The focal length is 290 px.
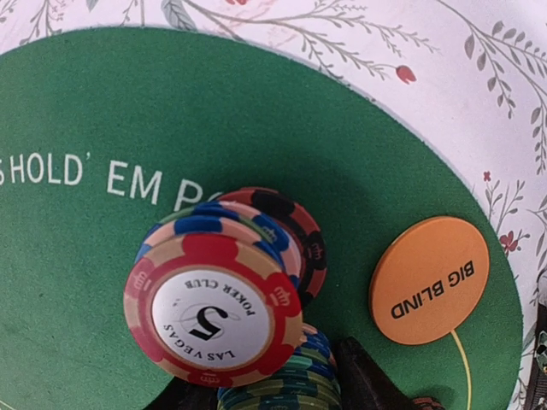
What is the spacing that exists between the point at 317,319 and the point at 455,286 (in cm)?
5.1

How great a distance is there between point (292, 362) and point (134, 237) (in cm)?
6.1

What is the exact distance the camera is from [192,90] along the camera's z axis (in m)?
0.077

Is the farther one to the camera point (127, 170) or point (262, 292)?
point (127, 170)

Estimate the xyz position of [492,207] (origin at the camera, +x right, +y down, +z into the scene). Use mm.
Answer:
(82, 2, 89)

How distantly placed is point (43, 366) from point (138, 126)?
0.128m

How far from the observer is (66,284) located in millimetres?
87

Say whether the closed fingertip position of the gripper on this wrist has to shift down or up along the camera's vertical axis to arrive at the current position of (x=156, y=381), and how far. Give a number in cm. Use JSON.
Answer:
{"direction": "down", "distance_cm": 1.9}

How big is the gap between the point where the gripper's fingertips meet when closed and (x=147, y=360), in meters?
0.051

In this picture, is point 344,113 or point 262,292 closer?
point 262,292

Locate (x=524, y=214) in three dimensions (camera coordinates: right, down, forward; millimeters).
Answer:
(103, 5, 90)

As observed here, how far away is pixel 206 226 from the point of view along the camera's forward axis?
0.062 meters

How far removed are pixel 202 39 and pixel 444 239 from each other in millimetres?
97

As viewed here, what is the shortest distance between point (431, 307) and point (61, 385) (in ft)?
0.559

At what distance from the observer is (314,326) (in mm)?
92

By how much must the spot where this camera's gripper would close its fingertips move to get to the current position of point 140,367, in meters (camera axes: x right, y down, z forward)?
(-0.054, 0.013, 0.001)

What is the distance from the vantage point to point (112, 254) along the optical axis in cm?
8.5

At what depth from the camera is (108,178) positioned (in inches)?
3.19

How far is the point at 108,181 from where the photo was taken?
8.1 centimetres

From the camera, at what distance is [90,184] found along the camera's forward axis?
8.1 centimetres

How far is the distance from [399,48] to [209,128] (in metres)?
0.064

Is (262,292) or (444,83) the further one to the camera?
(444,83)

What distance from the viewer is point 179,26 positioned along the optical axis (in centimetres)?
7.5

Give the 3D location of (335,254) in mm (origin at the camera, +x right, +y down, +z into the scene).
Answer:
(19, 15, 87)

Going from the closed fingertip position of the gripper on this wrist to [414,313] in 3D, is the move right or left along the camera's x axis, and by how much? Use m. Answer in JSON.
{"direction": "right", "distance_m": 0.047}
